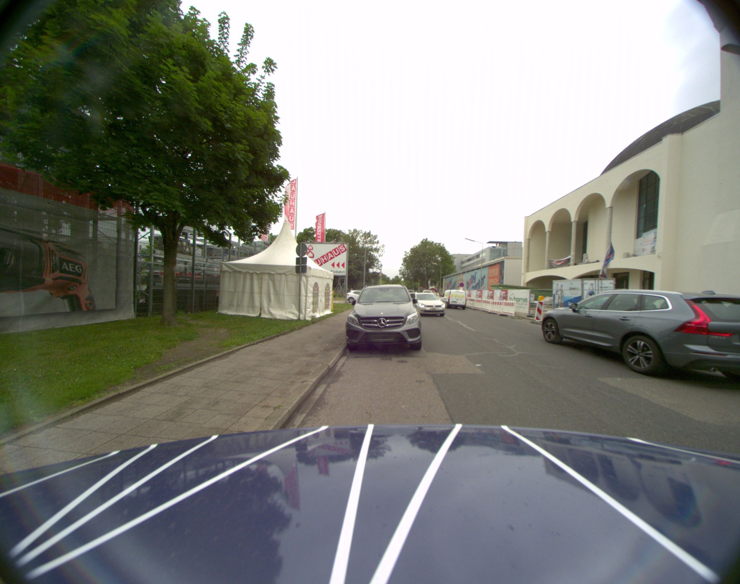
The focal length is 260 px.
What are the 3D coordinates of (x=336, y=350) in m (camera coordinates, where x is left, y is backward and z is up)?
(0.95, -7.05, -1.50)

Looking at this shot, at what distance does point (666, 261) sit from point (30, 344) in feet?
91.9

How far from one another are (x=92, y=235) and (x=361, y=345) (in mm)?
8360

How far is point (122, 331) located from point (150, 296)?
2.63 meters

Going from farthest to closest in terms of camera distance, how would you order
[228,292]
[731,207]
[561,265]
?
[561,265]
[731,207]
[228,292]

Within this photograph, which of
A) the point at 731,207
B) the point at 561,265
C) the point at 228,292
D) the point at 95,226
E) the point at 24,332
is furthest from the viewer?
the point at 561,265

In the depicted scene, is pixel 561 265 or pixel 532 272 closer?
pixel 561 265

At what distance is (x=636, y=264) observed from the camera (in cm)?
1835

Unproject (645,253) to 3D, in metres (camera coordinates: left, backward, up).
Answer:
(-20.40, -19.34, 3.09)

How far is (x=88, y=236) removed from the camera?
24.1ft

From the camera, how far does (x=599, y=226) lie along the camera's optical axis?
24083mm

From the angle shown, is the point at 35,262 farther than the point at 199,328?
No

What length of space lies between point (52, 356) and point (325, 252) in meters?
18.9

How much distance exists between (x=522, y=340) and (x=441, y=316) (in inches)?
297

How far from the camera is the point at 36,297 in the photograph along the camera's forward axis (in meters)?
6.32

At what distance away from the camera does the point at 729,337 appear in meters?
3.69

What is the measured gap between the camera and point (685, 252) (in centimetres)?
1571

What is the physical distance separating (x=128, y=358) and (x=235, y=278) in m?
6.74

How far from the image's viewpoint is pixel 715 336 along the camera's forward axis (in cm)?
378

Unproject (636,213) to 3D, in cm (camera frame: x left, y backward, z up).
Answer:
(-2102, -2058, 645)

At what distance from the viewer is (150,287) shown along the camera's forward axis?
938 cm

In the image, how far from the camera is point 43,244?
21.1 ft
